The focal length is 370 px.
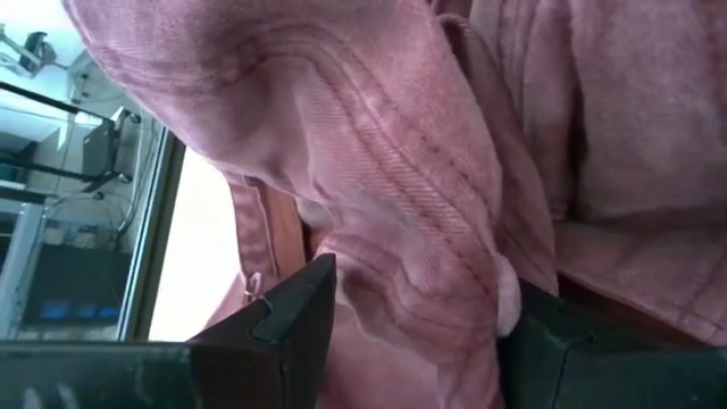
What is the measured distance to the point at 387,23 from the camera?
0.273 ft

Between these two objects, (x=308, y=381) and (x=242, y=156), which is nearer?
(x=308, y=381)

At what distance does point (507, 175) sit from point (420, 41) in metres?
0.04

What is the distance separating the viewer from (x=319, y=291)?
82mm

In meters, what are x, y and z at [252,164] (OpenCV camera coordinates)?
(-0.035, -0.013, 0.112)

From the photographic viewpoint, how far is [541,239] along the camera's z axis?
3.92 inches

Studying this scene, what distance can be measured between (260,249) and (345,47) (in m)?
0.11

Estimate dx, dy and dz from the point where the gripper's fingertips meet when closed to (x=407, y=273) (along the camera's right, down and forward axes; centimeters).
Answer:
(-0.1, -0.3, -2.2)

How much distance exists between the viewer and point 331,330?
96 millimetres

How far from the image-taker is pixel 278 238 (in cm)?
16.6

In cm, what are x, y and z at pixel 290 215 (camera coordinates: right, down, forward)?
(-3.5, 0.3, 16.6)

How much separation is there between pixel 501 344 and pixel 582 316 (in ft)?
0.07

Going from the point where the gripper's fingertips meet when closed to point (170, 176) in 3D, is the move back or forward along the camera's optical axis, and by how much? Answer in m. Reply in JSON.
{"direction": "forward", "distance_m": 0.229}

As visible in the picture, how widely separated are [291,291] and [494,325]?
4.6 centimetres

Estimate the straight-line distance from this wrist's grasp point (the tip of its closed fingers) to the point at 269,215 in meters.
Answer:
0.08

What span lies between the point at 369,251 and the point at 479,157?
0.04 meters

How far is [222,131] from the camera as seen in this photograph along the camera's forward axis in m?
0.10

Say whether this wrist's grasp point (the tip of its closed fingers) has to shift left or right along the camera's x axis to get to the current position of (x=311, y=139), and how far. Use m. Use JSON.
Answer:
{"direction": "left", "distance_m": 0.024}

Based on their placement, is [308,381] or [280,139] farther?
[280,139]

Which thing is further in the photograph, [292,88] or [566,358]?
[292,88]

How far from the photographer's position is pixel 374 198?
8.6cm

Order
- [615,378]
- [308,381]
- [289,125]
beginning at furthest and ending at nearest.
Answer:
[289,125] > [308,381] > [615,378]

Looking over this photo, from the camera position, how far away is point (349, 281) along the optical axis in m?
0.10

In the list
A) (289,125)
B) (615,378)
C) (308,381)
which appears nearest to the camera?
(615,378)

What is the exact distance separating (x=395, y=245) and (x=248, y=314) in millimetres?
39

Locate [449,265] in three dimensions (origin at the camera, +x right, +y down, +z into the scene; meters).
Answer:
(0.018, 0.012, 0.079)

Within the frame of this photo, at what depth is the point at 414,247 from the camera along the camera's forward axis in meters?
0.09
